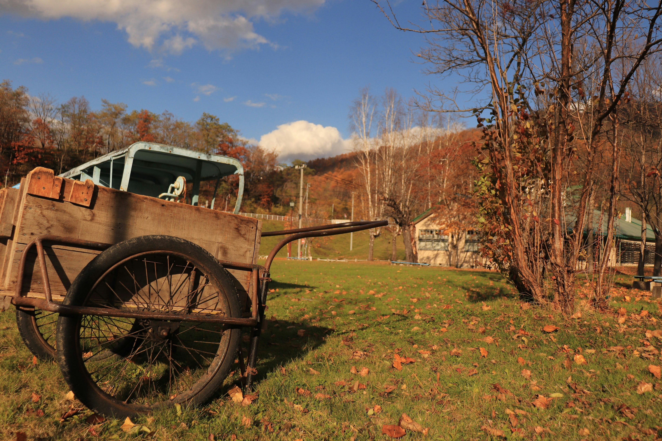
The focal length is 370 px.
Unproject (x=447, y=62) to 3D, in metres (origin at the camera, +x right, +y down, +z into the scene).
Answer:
(2.31, -3.14, 7.38)

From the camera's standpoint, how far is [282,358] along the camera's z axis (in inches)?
151

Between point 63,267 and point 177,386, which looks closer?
point 63,267

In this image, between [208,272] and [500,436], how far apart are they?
2207 millimetres

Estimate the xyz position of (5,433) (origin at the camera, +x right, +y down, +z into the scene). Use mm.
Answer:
(-1853, 1217, 2119)

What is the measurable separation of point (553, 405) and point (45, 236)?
11.9ft

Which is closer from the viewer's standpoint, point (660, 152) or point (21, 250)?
point (21, 250)

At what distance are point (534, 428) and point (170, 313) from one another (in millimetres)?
2543

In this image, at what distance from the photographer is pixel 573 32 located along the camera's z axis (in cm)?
541

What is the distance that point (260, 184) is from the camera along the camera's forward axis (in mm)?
62500

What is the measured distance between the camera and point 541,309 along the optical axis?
5.39 m

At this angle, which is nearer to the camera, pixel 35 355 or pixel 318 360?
pixel 35 355

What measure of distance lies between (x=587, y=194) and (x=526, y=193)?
0.86m

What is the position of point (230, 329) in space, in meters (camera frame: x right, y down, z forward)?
(-0.70, 0.75, 2.56)

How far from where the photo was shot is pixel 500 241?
6.25 metres

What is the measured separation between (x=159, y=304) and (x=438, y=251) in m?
28.7

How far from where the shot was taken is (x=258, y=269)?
2846 mm

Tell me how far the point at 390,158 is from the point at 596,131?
22.9 metres

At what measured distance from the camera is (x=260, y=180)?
206 ft

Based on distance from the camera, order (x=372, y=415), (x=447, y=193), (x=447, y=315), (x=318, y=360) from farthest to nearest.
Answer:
(x=447, y=193) → (x=447, y=315) → (x=318, y=360) → (x=372, y=415)

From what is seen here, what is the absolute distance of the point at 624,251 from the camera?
27078 millimetres

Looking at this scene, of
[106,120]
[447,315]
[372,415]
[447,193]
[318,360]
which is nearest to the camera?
[372,415]

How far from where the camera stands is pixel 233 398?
2768 millimetres
